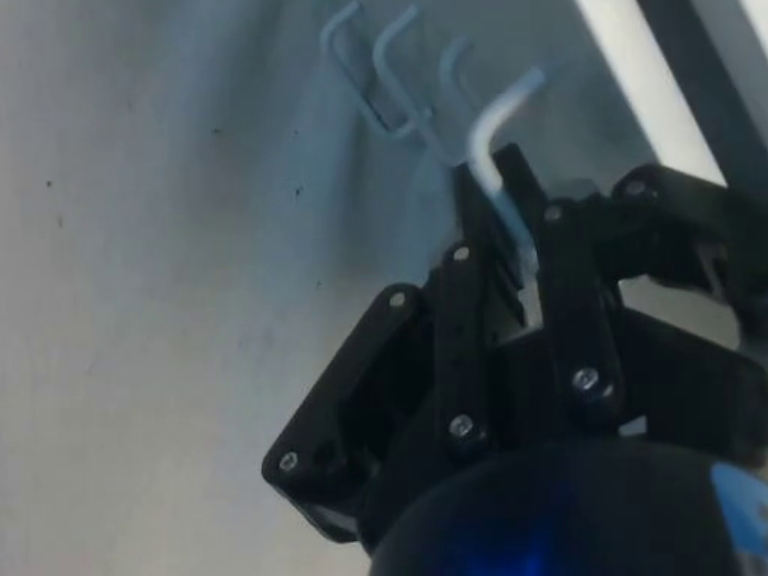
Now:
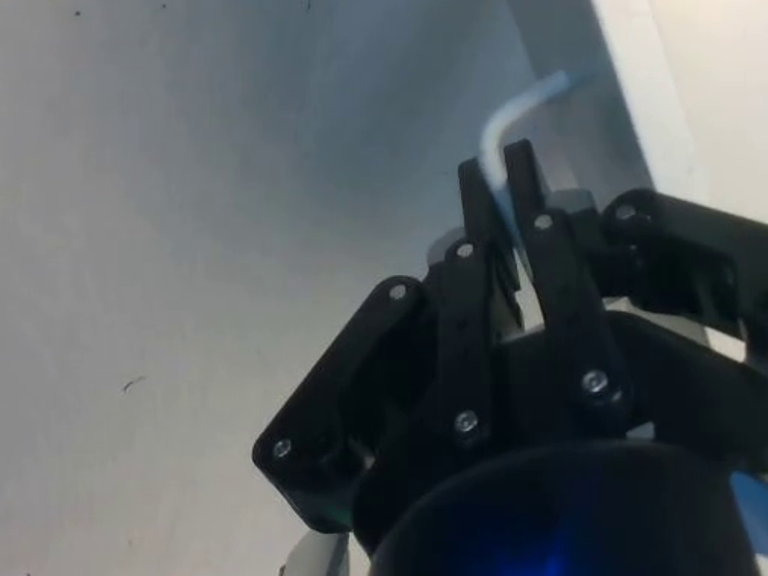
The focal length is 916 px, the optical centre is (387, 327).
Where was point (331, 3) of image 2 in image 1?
[83, 217]
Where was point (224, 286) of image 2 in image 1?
[44, 505]
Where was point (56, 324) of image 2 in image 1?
out of view
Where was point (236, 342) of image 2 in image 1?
[71, 556]
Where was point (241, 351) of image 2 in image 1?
[78, 564]
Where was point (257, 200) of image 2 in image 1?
[57, 415]
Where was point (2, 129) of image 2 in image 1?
out of view
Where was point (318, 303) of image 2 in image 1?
[147, 497]
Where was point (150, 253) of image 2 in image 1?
out of view
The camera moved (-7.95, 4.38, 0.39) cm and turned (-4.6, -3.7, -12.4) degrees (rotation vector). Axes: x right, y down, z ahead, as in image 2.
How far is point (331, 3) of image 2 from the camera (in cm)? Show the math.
Match in image 1: (83, 217)
Lens distortion: small
With the camera's turn undone = (83, 217) rotated by (4.6, 3.7, 12.4) degrees = (181, 88)
Disparity in x = 181 - 331 = -150 px
Pixels from centre = 181 - 387 = -206 px
Depth = (focal length × move right - pixels from centre × move ahead) / disparity = (916 × (-7.95) - (-206) × 0.39) / (-150) = (-7282.2 - (-80.34)) / (-150) = -7201.86 / (-150) = 48.0 cm
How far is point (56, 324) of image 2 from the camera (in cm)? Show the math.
Match in image 1: out of view, so can't triangulate
Estimated depth ≈ 54.7 cm
